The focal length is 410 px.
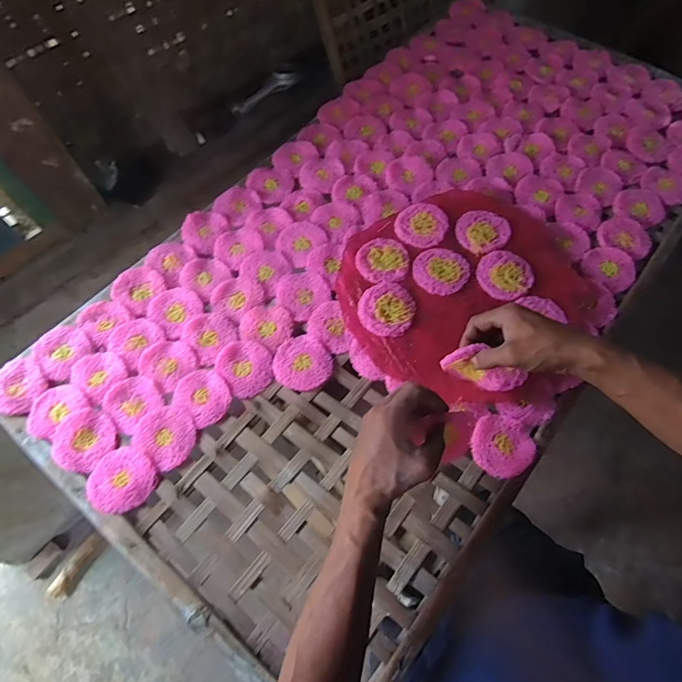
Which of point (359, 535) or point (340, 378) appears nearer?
point (359, 535)

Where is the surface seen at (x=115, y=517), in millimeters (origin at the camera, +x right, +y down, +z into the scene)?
(-264, 209, 484)

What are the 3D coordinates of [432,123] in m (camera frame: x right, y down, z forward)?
(0.162, -0.382, 0.747)

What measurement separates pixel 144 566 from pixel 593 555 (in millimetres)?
1312

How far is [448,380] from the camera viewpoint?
1.776 feet

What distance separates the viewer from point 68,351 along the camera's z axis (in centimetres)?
58.7

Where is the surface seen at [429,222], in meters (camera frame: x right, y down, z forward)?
(0.137, -0.182, 0.645)

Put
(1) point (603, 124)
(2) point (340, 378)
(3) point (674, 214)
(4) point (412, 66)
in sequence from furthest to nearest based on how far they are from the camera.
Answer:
(4) point (412, 66) > (1) point (603, 124) > (3) point (674, 214) > (2) point (340, 378)

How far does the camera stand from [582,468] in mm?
1342

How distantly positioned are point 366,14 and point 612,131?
1.967ft

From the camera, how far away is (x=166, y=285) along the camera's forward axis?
0.632 metres

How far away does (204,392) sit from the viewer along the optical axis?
55.1cm

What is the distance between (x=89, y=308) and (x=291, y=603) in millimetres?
489

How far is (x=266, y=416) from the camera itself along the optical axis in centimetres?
53.8

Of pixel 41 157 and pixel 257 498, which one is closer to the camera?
pixel 257 498

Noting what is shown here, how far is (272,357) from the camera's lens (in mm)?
570

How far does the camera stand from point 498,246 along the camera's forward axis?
62.1 cm

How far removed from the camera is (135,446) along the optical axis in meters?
0.524

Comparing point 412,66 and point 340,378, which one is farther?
point 412,66

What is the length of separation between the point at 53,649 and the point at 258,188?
4.592 ft

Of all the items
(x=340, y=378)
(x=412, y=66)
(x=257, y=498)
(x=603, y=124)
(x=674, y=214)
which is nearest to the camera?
(x=257, y=498)

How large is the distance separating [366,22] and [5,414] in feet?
3.407

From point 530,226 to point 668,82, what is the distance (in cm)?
43.8
